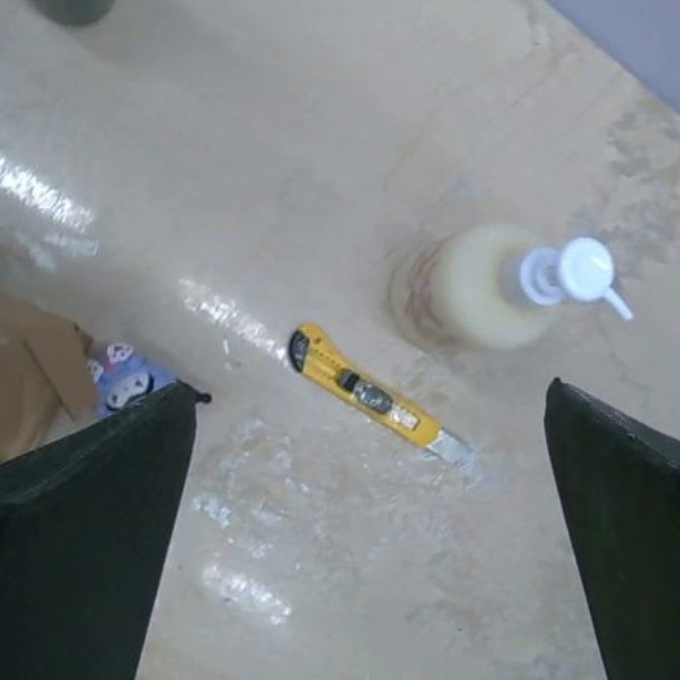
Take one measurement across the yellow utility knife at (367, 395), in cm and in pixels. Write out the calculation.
Physical size ≈ 15.0 cm
Opposite edges: (293, 336), (450, 461)
Apparent size = √((450 − 293)² + (461 − 336)²) = 201 px
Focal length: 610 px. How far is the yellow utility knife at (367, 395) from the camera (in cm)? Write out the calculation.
Distance = focal length × physical size / apparent size = 610 × 15.0 / 201 = 45.5 cm
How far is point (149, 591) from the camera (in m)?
0.12
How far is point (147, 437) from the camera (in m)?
0.12
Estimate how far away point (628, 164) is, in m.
0.51
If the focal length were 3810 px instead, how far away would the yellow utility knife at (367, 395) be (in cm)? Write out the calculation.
Distance = focal length × physical size / apparent size = 3810 × 15.0 / 201 = 284.3 cm
